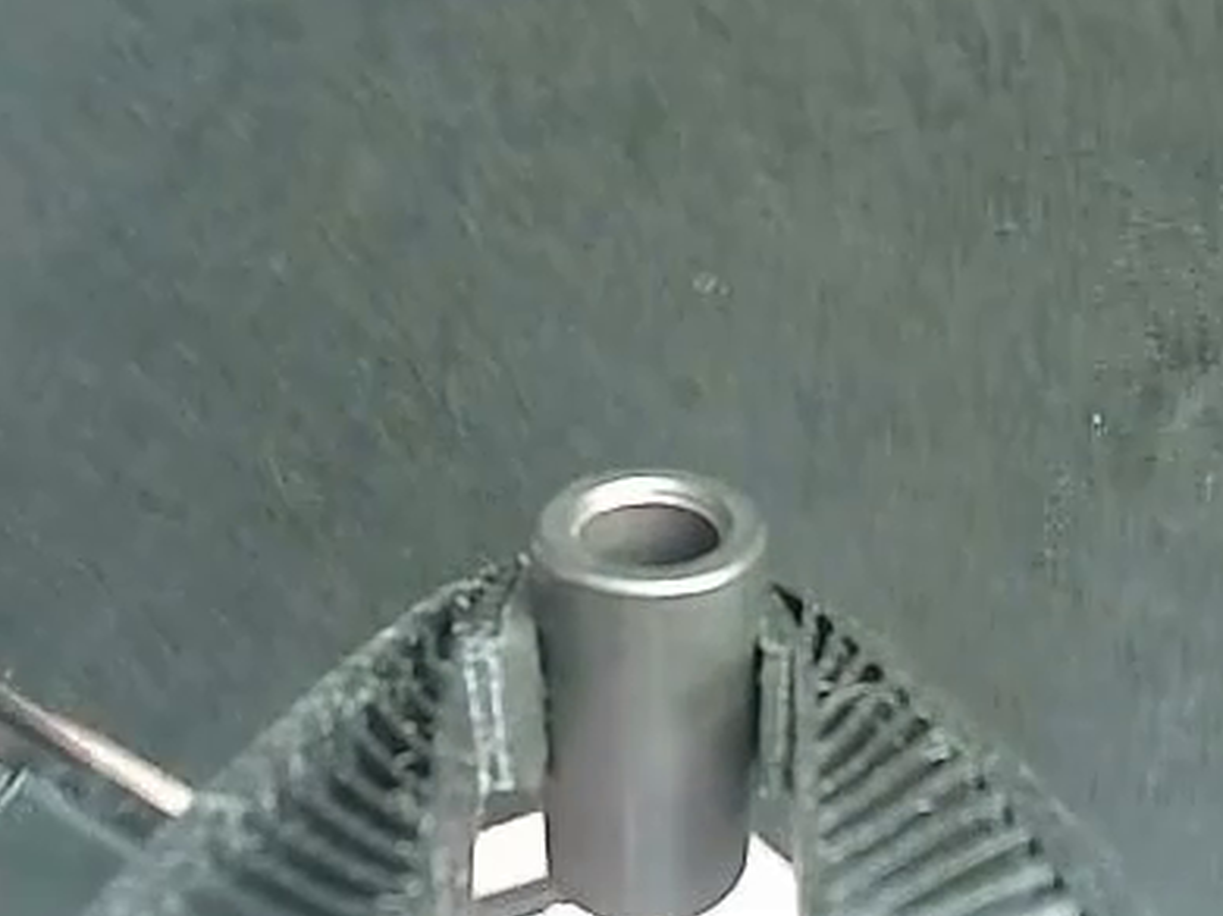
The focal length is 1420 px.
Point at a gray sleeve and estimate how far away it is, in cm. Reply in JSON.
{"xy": [638, 741], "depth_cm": 12.3}
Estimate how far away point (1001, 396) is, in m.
0.242
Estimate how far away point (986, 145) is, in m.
0.231
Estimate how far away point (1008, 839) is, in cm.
9.6
